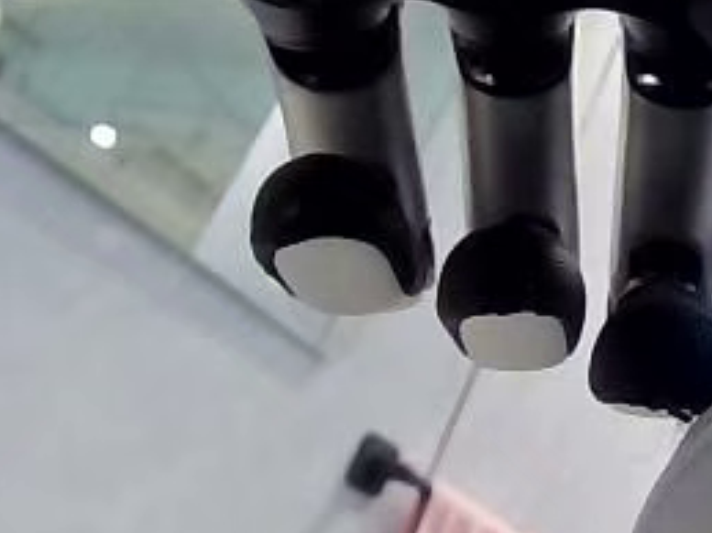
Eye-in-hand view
Which is closer to where the photo was taken from, pixel (152, 251) or pixel (397, 342)?
Looks like pixel (152, 251).

farther from camera: pixel (226, 361) or pixel (482, 358)?
Pixel (226, 361), by depth.

Less than 1 m from the camera: is that where pixel (17, 402) is?
Yep

Checking: how far is pixel (28, 267) from my camera right now in m?
Depth: 0.640 m.

Pixel (479, 56) is how far from the camera in m?
Roughly 0.126 m from the viewpoint.

